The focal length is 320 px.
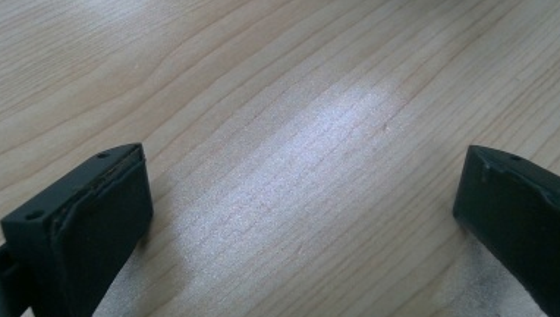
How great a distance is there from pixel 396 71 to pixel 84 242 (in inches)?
4.38

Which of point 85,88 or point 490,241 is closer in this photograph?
point 490,241

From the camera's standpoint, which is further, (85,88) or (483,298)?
(85,88)

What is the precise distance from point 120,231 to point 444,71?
12.0 cm

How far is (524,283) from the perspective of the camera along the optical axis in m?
0.067

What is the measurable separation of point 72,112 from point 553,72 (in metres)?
0.177

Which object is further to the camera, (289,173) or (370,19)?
(370,19)

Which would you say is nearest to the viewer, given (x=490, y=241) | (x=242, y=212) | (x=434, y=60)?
(x=490, y=241)

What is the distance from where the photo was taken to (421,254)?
9.3 cm

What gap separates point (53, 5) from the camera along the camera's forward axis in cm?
13.0

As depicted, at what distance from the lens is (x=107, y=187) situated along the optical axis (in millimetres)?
68

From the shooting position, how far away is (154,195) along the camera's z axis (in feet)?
0.325

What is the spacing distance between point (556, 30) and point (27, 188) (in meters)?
0.203

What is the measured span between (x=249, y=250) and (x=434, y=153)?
68mm

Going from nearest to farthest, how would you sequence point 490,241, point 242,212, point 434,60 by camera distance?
point 490,241 → point 242,212 → point 434,60

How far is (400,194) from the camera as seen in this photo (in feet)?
0.329

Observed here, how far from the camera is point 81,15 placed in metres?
0.128

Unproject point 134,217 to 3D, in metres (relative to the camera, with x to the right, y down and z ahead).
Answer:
(-0.036, 0.015, 0.078)

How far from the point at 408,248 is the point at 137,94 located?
4.08 inches

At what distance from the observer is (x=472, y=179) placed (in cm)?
7.8

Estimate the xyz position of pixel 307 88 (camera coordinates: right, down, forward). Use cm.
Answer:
(1.0, -2.5, 11.5)

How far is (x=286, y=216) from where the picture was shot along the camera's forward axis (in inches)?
3.83

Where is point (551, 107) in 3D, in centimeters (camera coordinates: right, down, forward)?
(9.9, -1.8, 11.4)
